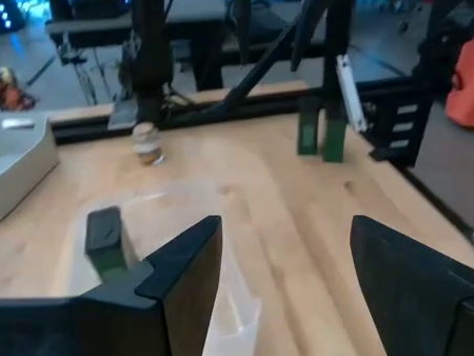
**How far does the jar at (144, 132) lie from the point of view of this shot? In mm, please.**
537 millimetres

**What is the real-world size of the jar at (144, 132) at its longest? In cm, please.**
6.9 centimetres

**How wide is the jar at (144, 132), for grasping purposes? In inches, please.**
1.6 inches

